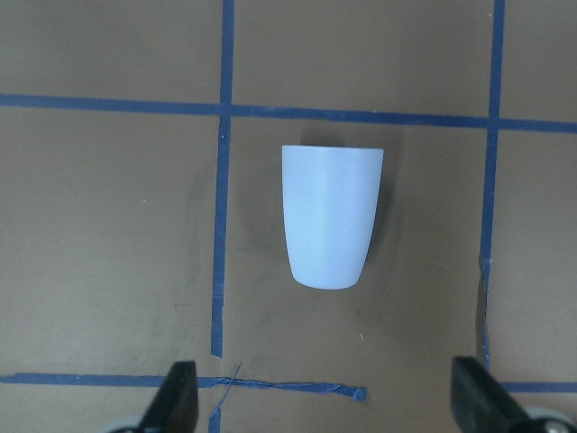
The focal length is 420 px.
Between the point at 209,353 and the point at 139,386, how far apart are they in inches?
2.68

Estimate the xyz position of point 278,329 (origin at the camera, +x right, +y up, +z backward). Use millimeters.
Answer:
(-10, -99, -372)

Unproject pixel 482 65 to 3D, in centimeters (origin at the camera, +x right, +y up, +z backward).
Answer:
(17.0, 13.5, -36.8)

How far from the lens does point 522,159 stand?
37.5cm

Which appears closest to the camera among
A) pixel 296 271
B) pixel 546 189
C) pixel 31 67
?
pixel 296 271

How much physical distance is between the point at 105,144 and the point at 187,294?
146mm

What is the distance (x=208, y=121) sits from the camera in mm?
359

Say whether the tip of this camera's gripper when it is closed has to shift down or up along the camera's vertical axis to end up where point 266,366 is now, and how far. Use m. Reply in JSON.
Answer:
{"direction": "down", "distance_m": 0.075}

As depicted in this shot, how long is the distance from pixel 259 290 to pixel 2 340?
0.226 metres

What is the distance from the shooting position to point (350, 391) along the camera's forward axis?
14.87 inches

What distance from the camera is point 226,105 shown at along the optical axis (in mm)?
359

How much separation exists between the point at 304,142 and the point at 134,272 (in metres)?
0.186

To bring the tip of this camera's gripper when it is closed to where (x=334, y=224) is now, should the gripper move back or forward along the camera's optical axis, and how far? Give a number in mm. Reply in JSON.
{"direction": "forward", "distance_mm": 142}

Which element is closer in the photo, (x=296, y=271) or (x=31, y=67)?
(x=296, y=271)

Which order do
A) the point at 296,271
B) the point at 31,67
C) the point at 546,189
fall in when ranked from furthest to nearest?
the point at 546,189
the point at 31,67
the point at 296,271

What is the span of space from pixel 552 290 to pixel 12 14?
1.738ft

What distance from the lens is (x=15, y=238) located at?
0.357m

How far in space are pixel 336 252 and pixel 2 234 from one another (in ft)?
0.934

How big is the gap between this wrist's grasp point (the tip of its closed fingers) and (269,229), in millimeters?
215

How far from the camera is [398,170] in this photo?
37.0cm

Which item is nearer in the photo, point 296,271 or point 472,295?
point 296,271

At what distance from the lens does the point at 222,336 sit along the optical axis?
14.57 inches

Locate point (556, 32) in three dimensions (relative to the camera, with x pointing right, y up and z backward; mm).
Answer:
(237, 165, -369)

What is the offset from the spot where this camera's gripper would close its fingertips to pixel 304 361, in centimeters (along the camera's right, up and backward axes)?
(0.1, -7.1, -21.4)

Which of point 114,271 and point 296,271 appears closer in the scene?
point 296,271

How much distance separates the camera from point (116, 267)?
1.188ft

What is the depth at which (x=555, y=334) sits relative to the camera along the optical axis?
15.14 inches
